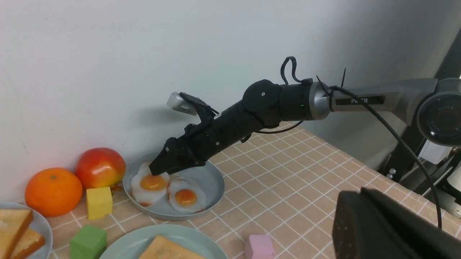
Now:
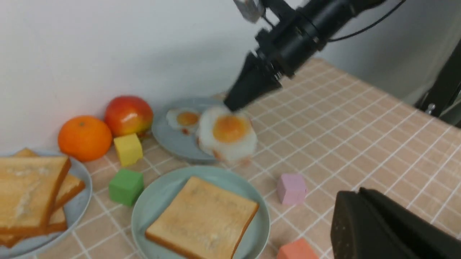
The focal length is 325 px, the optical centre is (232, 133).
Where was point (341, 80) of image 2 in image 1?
[310, 142]
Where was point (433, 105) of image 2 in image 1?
[394, 170]
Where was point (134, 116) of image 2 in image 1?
[107, 168]
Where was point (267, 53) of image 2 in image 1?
moved
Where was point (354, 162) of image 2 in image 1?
[321, 224]
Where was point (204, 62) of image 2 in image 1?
[180, 118]
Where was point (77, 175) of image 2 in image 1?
[38, 230]
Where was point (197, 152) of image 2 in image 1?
[167, 208]
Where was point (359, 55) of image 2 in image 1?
[328, 118]
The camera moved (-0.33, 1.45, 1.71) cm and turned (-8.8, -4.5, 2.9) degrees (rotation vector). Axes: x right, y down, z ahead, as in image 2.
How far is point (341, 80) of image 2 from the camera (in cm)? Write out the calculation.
Match in image 1: (310, 142)
Lens distortion: small
Corrected for the turn = (310, 142) rotated by (8.8, 4.5, -2.9) degrees = (337, 87)
Shift in y = 87 − 80 = 7 px, too small to triangulate
Depth by eye ≈ 89.3 cm
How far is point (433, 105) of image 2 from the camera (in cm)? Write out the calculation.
Match in image 1: (394, 170)
Lens distortion: small
Corrected for the turn = (394, 170) rotated by (8.8, 4.5, -2.9) degrees = (427, 111)
Shift in x = 427 − 433 = -6 px, too small to triangulate
Depth by eye ≈ 83.0 cm
